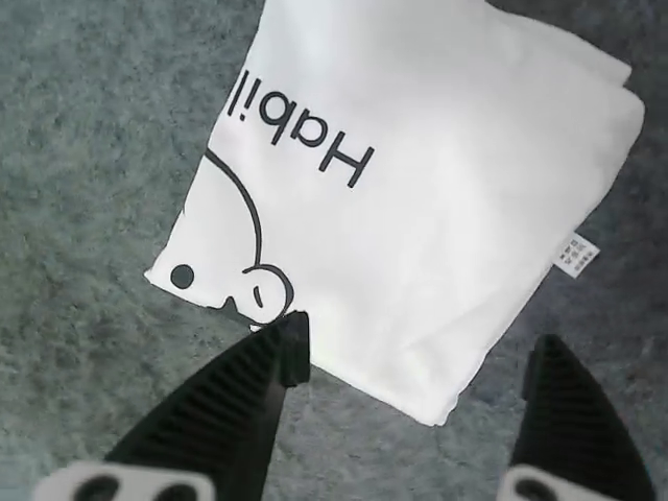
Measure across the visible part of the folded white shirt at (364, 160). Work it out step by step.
Physical span ≈ 16.5 cm
Edges: (230, 91), (556, 259)
Span in pixels = √((556 − 230)² + (259 − 91)²) = 367 px
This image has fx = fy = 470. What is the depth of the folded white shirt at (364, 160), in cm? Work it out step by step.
Depth = focal length × physical span ÷ span in pixels = 470 × 16.5 ÷ 367 = 21.1 cm
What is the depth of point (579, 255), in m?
0.21
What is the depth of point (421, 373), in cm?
24.0
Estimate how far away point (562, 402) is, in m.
0.09
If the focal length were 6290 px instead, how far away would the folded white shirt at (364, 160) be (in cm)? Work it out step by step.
Depth = focal length × physical span ÷ span in pixels = 6290 × 16.5 ÷ 367 = 282.8 cm
